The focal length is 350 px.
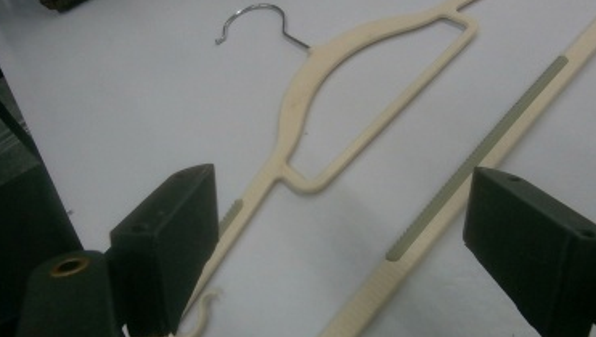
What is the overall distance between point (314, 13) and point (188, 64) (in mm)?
97

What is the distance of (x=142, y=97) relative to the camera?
9.48 inches

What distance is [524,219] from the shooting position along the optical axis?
7.4 cm

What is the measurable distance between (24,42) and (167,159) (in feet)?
0.678

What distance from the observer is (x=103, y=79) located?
25.7 cm

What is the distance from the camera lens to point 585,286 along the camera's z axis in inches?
2.50

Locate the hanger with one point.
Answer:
(323,105)

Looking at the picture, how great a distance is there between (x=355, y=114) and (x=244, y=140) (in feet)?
0.216

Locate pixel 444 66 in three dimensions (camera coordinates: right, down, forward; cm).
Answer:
(8.7, -6.1, 20.3)

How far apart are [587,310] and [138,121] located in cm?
23.6

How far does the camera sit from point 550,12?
0.209 m

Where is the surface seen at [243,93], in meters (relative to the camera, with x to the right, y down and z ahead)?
(-0.035, -0.048, 0.224)

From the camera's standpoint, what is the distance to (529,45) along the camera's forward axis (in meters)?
0.199

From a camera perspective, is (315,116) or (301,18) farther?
(301,18)

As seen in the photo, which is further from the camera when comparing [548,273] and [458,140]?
[458,140]

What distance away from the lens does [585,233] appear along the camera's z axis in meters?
0.063

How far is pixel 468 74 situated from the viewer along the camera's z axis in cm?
19.7

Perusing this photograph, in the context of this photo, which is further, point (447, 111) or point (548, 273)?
point (447, 111)
